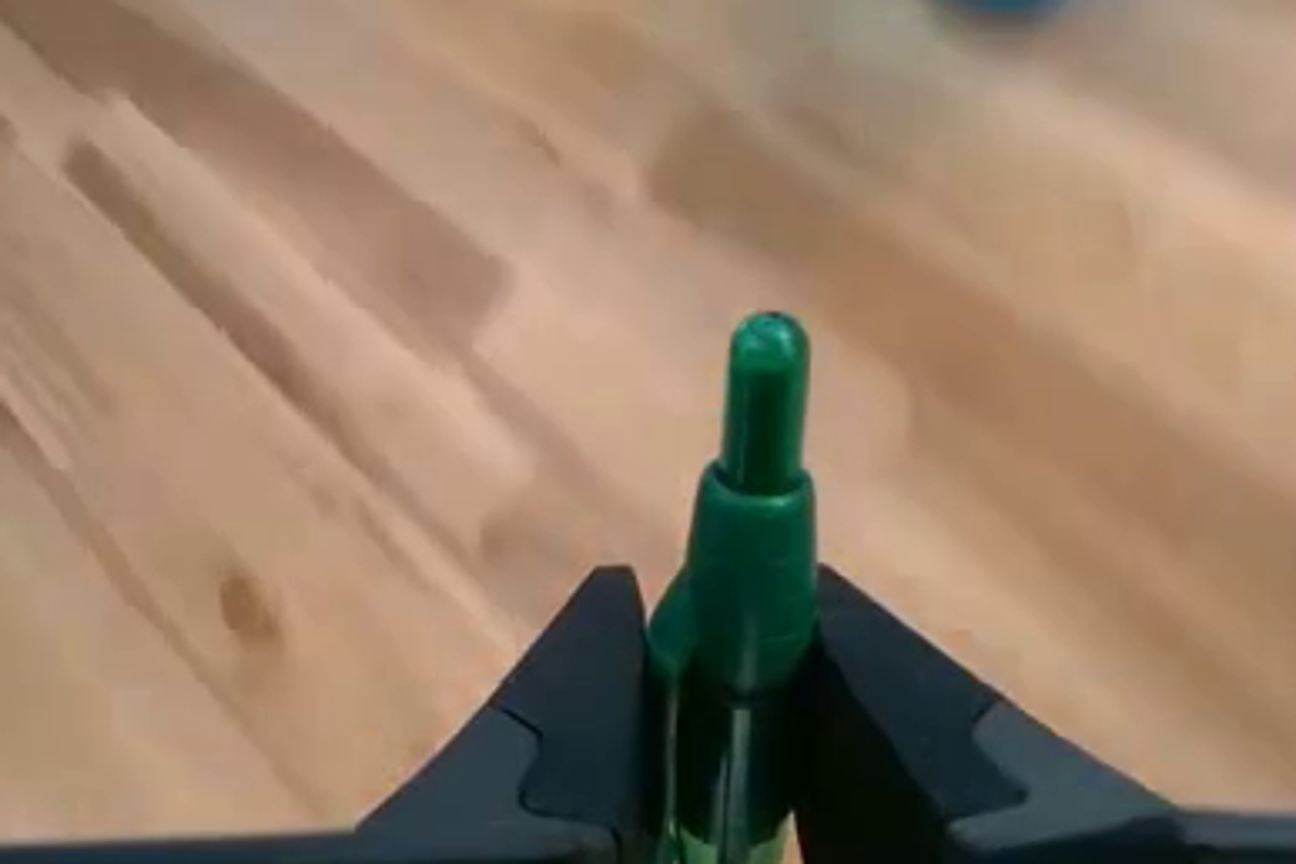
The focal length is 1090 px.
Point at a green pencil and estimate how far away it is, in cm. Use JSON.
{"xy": [755, 497], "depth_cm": 8.2}
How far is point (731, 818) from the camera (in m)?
0.088
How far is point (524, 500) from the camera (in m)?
0.344
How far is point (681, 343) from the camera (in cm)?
33.4
